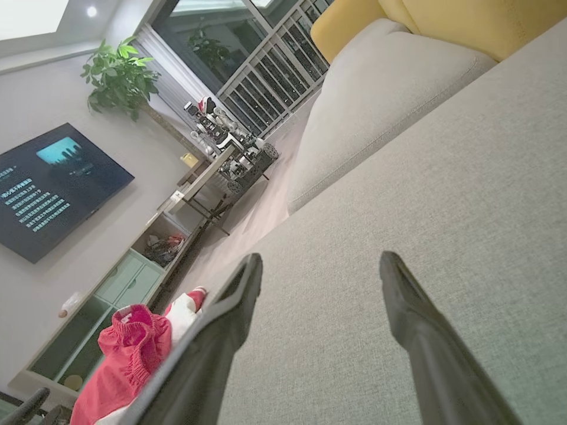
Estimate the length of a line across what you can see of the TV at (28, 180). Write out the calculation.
Physical size ≈ 76.5 cm
Endpoints: (5, 152), (71, 232)
Size in pixels = √((71 - 5)² + (232 - 152)²) = 104 px
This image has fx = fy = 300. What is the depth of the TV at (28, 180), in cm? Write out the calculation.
Distance = focal length · physical size / size in pixels = 300 · 76.5 / 104 = 220.7 cm
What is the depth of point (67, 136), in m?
2.505
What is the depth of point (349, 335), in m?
0.238
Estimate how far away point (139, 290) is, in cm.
210.1
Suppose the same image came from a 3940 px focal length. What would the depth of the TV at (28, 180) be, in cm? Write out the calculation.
Distance = focal length · physical size / size in pixels = 3940 · 76.5 / 104 = 2898.2 cm
